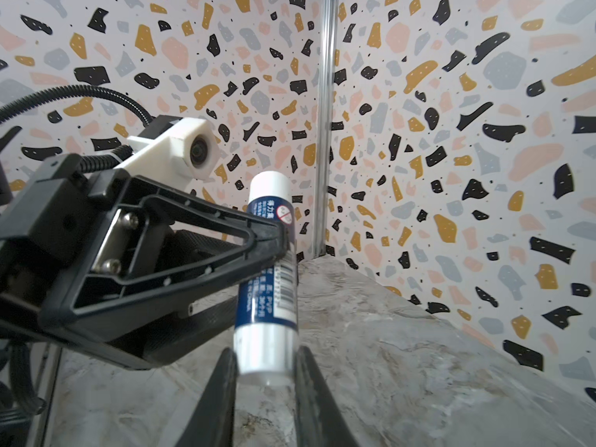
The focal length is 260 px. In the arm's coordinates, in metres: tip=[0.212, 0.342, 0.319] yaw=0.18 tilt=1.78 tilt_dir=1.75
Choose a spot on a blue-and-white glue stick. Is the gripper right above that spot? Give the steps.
Blue-and-white glue stick: at (268, 274)
Going straight down, the gripper lands at: (262, 361)
Gap right in the picture ≈ 0.003 m
Gap up in the picture ≈ 0.016 m
Picture right, in the arm's axes = (cos(yaw), sin(yaw)) = (cos(0.18), sin(0.18)) = (0.984, 0.179)
Picture up, in the arm's axes = (-sin(yaw), cos(yaw)) = (-0.179, 0.984)
Move = gap right * picture right + gap up * picture up = 0.003 * (0.984, 0.179) + 0.016 * (-0.179, 0.984) = (0.000, 0.016) m
New position = tip + move = (0.212, 0.342) + (0.000, 0.016) = (0.212, 0.358) m
Length of the move = sqrt(0.000^2 + 0.016^2) = 0.016 m
Lined up (within 0.02 m)? 0.016 < 0.02, so yes
